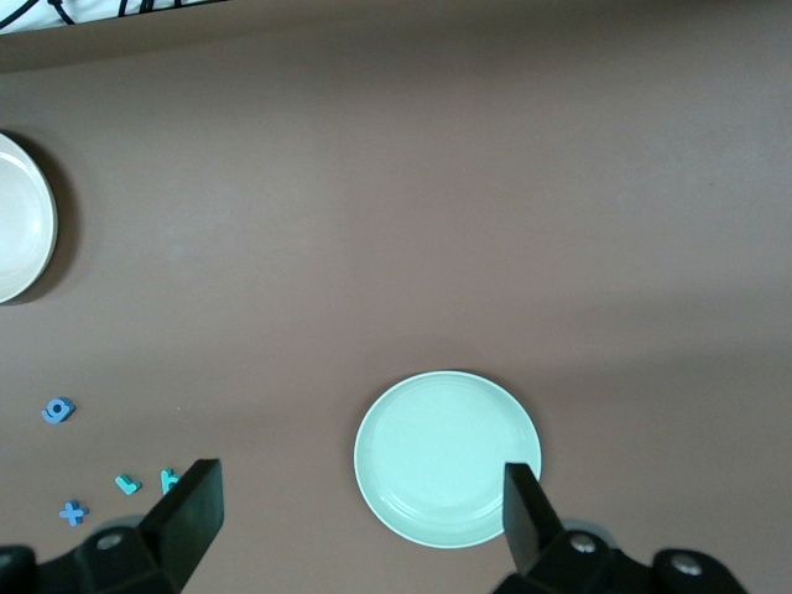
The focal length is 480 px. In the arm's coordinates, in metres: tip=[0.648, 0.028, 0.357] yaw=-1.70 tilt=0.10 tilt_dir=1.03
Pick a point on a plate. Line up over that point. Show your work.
Plate: pixel (436, 442)
Where the gripper would land: (415, 328)
Offset right in the image ≈ 0.022 m
Offset up in the image ≈ -0.127 m
Image right, in the arm's axes = (cos(yaw), sin(yaw)) = (cos(-1.70), sin(-1.70)) = (-0.129, -0.992)
Image up, in the arm's axes = (-sin(yaw), cos(yaw)) = (0.992, -0.129)
Move = offset right × image right + offset up × image up = 0.022 × (-0.129, -0.992) + (-0.127) × (0.992, -0.129) = (-0.129, -0.005) m
Goal = tip + move = (0.648, 0.028) + (-0.129, -0.005) = (0.519, 0.023) m
Distance to move = √((-0.129)² + (-0.005)²) = 0.129 m
Lined up before the move (within 0.02 m)? 0.129 ≥ 0.02, so no
